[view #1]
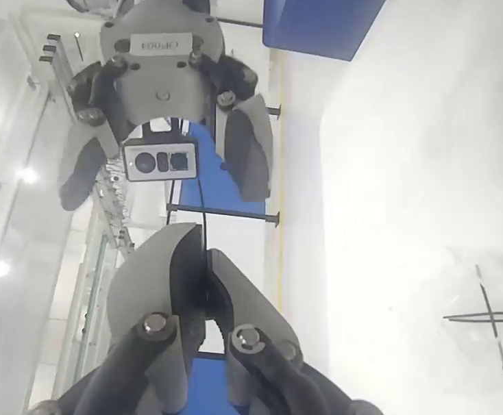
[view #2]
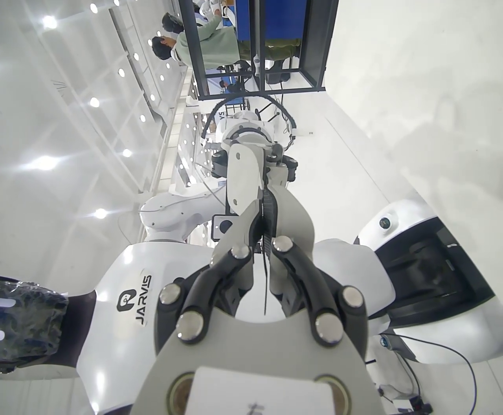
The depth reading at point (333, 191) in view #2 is one hundred seventy-one centimetres.
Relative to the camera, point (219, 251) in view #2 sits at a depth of nine centimetres.
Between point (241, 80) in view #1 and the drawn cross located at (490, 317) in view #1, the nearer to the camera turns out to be point (241, 80) in view #1.
